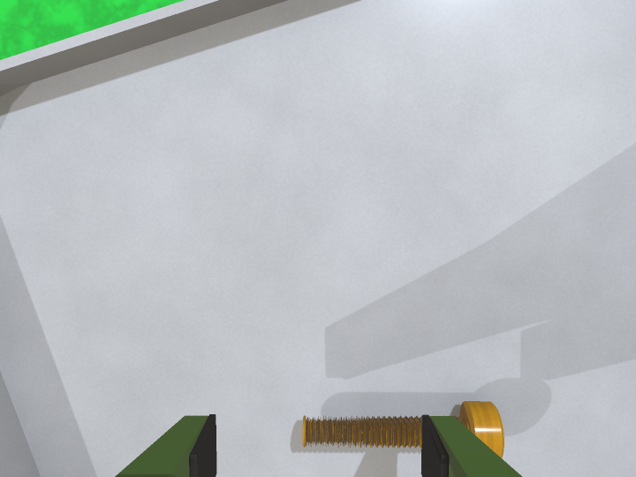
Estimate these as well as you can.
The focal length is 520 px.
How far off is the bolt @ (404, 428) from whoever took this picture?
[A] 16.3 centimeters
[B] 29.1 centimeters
A

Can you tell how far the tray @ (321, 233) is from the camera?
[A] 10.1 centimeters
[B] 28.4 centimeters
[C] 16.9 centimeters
C

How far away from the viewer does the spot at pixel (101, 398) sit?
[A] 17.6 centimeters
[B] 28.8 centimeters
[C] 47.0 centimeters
A

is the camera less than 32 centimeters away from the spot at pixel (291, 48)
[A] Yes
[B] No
A

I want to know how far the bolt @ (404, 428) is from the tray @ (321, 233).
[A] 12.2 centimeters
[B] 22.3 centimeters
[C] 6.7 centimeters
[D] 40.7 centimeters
C

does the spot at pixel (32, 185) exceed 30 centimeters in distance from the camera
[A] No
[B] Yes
A

